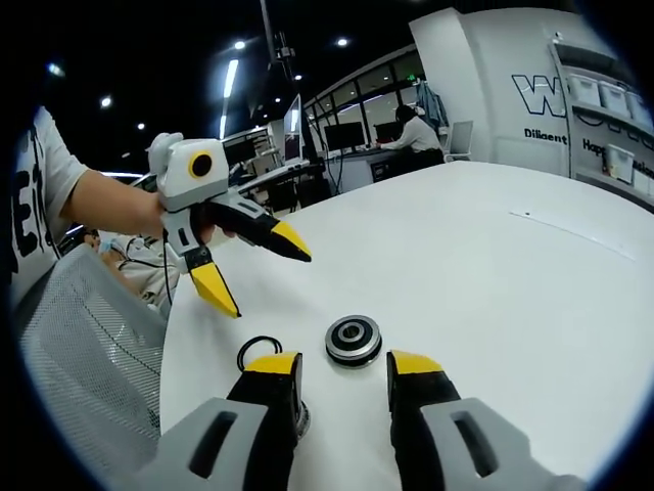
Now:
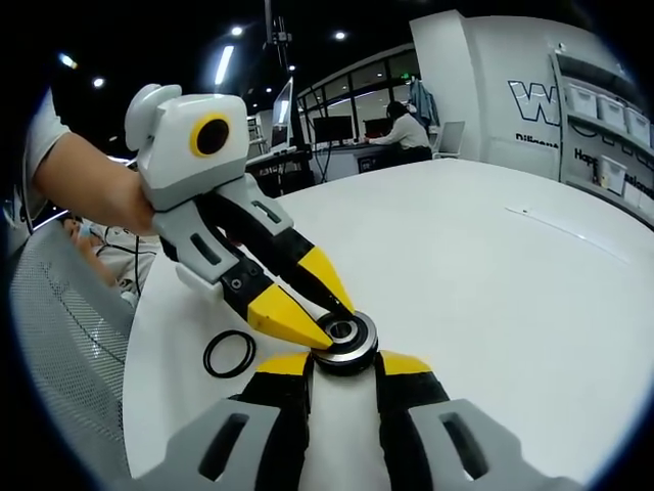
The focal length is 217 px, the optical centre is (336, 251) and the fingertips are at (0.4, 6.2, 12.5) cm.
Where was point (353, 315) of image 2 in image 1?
[360, 319]
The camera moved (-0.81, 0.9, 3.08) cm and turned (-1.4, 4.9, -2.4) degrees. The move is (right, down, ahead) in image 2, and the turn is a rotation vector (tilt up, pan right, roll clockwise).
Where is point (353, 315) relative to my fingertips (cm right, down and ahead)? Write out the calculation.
Match in image 1: (360, 319)
Lens distortion: too large to triangulate
Estimated depth: about 13.2 cm
Right of the camera = (x - centre x) * depth / focal length = (353 - 336) * 13.2 / 217 = 1.0 cm
Down from the camera = (y - centre y) * depth / focal length = (315 - 251) * 13.2 / 217 = 3.9 cm
Offset = (right, down, depth) - fingertips = (1.0, 3.9, 13.2) - (0.4, 6.2, 12.5) = (0.6, -2.3, 0.7) cm
Would closing now pinch that exact spot? no
